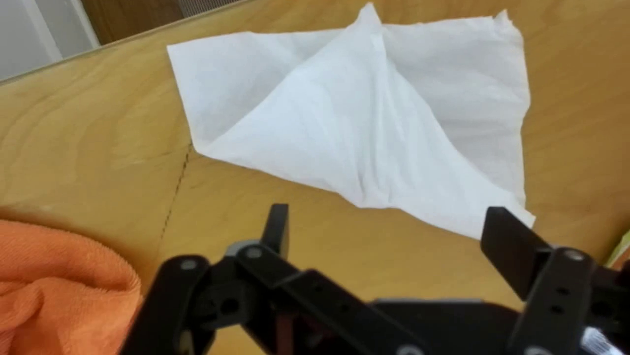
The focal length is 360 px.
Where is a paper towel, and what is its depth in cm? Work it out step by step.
Position in the image: (315, 128)
Opposite edges: (183, 105), (521, 127)
Span in pixels = sqrt((521 - 183)**2 + (127 - 105)**2) = 339 px
Actual span ~ 21.3 cm
Distance = focal length * actual span / span in pixels = 360 * 21.3 / 339 = 22.6 cm
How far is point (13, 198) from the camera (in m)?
0.227
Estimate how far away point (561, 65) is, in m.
0.230
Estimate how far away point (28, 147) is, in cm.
21.9
